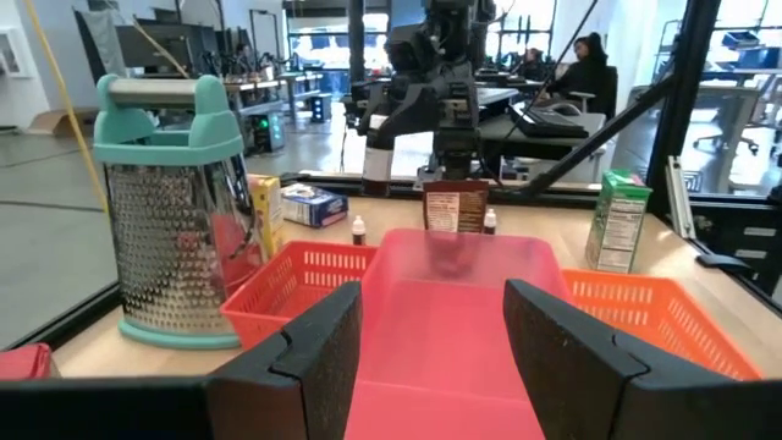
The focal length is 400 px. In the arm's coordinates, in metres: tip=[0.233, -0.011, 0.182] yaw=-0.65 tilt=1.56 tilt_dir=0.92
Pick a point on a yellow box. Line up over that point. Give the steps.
Yellow box: pixel (264, 183)
Going straight down, the gripper lands: below the picture
Error right in the picture ~ -0.163 m
Error up in the picture ~ 0.356 m
Picture right, in the arm's axes = (cos(yaw), sin(yaw)) = (cos(-0.65), sin(-0.65)) = (0.796, -0.605)
Picture up, in the arm's axes = (-sin(yaw), cos(yaw)) = (0.605, 0.796)
Move = error right * picture right + error up * picture up = -0.163 * (0.796, -0.605) + 0.356 * (0.605, 0.796) = (0.086, 0.382) m
New position = tip + move = (0.233, -0.011) + (0.086, 0.382) = (0.319, 0.371) m
Length of the move = sqrt(0.086**2 + 0.382**2) = 0.392 m
Already lined up (within 0.02 m)? 0.392 >= 0.02, so no
